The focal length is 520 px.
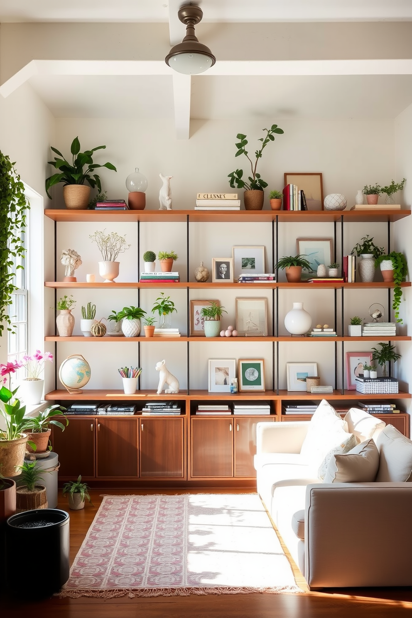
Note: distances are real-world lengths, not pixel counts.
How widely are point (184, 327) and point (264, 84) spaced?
223 centimetres

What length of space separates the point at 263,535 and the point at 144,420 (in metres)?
1.44

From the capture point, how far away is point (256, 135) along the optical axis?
493cm

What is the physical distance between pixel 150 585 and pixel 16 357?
2133 mm

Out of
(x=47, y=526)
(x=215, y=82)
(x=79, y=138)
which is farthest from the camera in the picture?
(x=79, y=138)

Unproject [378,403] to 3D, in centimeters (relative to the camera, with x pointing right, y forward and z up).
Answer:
(161, 484, -88)

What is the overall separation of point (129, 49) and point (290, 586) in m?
3.36

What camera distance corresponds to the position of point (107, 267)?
15.2ft

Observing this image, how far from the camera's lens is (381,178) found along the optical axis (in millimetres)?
4934

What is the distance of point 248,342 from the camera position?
492 centimetres

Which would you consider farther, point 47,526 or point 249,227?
point 249,227

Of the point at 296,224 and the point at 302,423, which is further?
the point at 296,224

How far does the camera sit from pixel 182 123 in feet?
14.8

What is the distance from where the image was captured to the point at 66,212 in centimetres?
452

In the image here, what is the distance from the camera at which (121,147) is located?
193 inches

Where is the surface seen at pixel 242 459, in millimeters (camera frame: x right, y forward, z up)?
(317, 4504, -1309)

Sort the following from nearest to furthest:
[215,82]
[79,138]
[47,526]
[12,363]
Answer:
[47,526]
[12,363]
[215,82]
[79,138]

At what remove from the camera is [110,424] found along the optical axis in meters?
4.48

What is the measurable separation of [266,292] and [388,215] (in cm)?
130

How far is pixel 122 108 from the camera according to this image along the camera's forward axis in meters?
4.61

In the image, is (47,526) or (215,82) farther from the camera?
(215,82)

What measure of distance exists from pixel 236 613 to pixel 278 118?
13.3ft

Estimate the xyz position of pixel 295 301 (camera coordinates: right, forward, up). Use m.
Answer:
(0.86, 4.95, 0.07)
